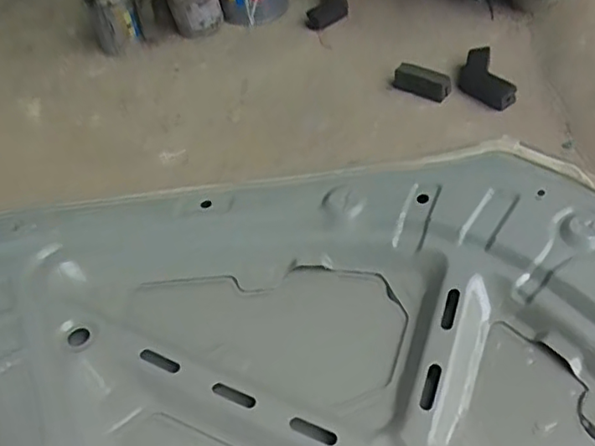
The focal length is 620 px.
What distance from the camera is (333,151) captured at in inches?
42.48

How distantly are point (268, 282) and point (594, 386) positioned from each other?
295mm

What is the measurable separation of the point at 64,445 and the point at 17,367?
3.25 inches

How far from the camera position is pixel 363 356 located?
53.0 cm

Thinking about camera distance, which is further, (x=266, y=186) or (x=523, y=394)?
(x=266, y=186)

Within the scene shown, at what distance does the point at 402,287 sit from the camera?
0.566 metres

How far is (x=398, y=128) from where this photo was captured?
1.117 m

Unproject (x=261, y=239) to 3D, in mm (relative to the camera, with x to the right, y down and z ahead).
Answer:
(-36, 16, 619)

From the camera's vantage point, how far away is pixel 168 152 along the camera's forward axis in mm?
1118

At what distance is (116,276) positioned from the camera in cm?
59.3

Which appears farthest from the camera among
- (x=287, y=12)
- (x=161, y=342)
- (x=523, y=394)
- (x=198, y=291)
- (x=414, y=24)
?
(x=287, y=12)

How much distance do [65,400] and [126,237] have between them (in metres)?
0.167

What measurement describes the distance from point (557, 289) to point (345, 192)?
8.52 inches

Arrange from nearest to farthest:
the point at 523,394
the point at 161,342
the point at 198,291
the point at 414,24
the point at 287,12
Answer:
the point at 523,394
the point at 161,342
the point at 198,291
the point at 414,24
the point at 287,12

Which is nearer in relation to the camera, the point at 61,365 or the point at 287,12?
the point at 61,365

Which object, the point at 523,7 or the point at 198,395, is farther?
the point at 523,7

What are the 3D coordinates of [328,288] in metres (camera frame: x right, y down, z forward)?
(0.030, 0.063, 0.590)

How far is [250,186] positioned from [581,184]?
0.325 metres

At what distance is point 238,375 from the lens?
1.727 ft

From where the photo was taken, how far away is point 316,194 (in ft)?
2.058

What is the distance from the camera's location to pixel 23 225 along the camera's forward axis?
61.2 cm

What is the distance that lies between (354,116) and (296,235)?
57.6 centimetres

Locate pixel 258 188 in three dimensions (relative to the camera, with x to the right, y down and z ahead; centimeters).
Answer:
(-4.1, -3.7, 65.6)
